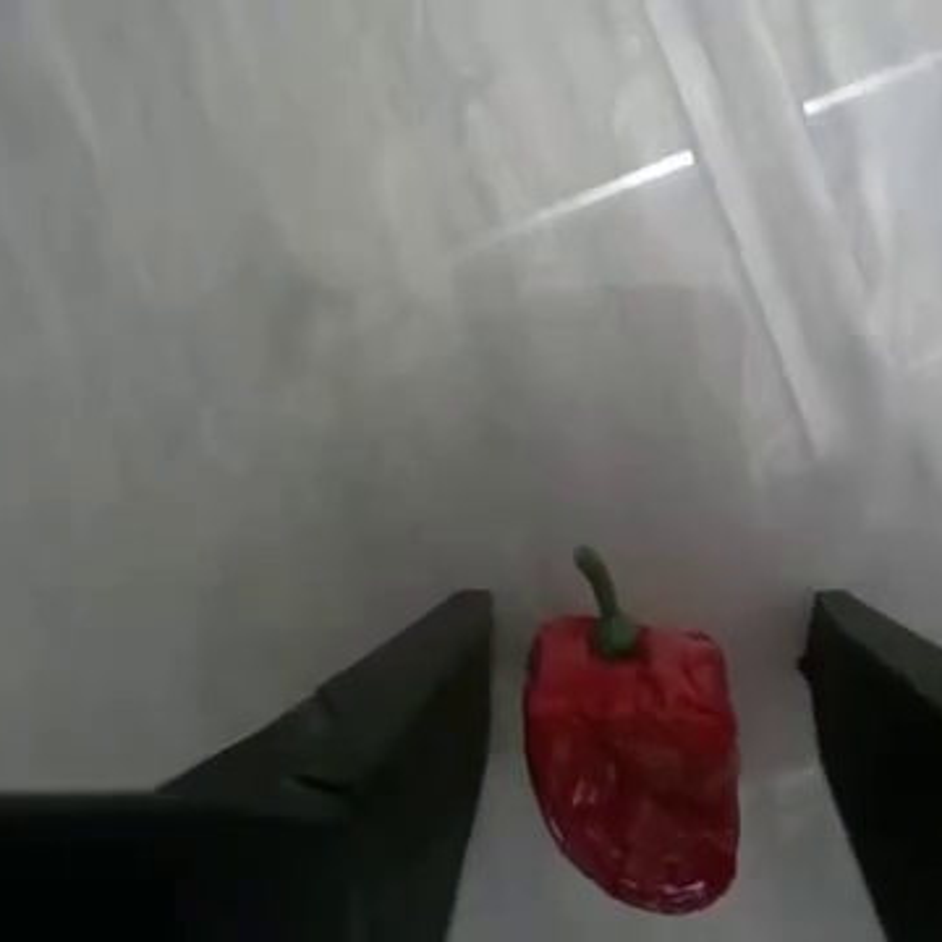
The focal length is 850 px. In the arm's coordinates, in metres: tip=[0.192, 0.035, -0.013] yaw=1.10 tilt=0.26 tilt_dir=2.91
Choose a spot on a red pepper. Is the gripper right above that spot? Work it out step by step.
Red pepper: pixel (631, 762)
Where the gripper would land: (656, 618)
Error right in the picture ≈ -0.003 m
Error up in the picture ≈ -0.013 m
Picture right, in the arm's axes = (cos(yaw), sin(yaw)) = (cos(1.10), sin(1.10)) = (0.454, 0.891)
Picture up, in the arm's axes = (-sin(yaw), cos(yaw)) = (-0.891, 0.454)
Move = error right × picture right + error up × picture up = -0.003 × (0.454, 0.891) + (-0.013) × (-0.891, 0.454) = (0.010, -0.009) m
New position = tip + move = (0.192, 0.035) + (0.010, -0.009) = (0.202, 0.026) m
Length of the move = √(0.010² + (-0.009)²) = 0.013 m
Lined up (within 0.02 m)? 0.013 < 0.02, so yes
